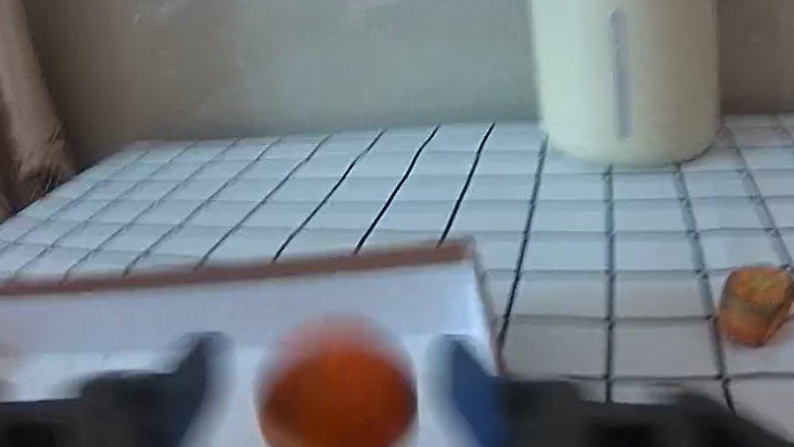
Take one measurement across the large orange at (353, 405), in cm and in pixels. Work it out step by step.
Actual size ≈ 2.9 cm
Edges: (277, 365), (406, 433)
Size in the image = √((406 - 277)² + (433 - 365)²) = 146 px
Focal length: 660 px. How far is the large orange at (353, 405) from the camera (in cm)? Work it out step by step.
Distance from the camera = focal length · actual size / size in the image = 660 · 2.9 / 146 = 13.1 cm
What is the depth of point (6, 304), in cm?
29.7
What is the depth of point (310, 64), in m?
0.582
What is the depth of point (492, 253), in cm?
33.7
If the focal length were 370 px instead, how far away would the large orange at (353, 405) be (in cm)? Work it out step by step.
Distance from the camera = focal length · actual size / size in the image = 370 · 2.9 / 146 = 7.3 cm
